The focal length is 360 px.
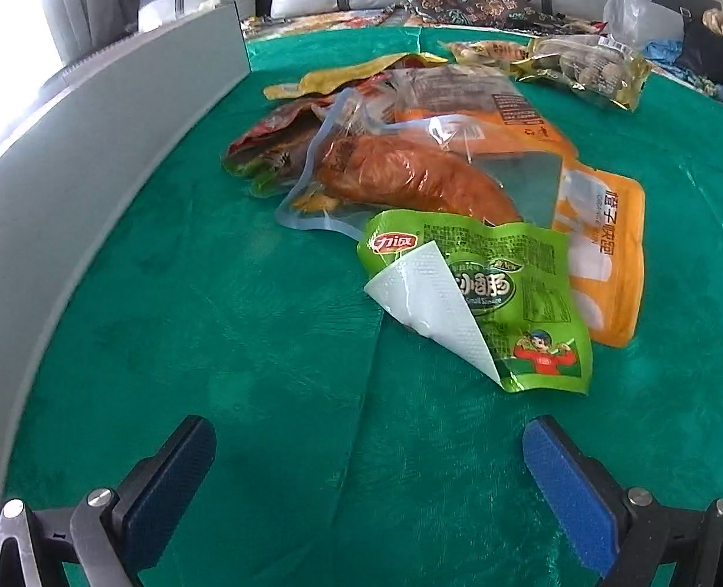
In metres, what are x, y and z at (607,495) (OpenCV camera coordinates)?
(0.056, 0.045, 0.059)

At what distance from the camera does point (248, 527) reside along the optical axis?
3.72 inches

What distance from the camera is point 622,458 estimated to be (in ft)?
0.305

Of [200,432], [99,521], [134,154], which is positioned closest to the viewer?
[99,521]

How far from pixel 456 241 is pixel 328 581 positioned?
12.7cm

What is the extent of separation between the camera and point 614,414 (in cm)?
10.3

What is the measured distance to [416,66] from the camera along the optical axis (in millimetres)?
268

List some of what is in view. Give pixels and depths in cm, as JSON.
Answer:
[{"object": "red-and-green packet", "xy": [268, 145], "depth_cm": 18.1}, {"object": "orange pouch", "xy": [607, 239], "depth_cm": 13.8}, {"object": "green sausage packet", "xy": [486, 298], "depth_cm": 12.1}, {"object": "grey box", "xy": [68, 174], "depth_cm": 15.2}]

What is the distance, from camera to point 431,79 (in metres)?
0.211

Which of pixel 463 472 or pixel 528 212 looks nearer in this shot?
pixel 463 472

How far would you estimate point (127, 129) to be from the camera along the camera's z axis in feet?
0.639

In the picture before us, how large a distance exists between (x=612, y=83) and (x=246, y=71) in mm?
373

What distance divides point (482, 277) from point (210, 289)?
0.116 meters

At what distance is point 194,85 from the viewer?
10.24 inches

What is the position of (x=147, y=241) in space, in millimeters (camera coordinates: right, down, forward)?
(-124, -31, 184)

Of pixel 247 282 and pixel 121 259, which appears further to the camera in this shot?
pixel 121 259

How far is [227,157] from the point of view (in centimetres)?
18.8

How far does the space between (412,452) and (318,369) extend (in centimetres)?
4.4
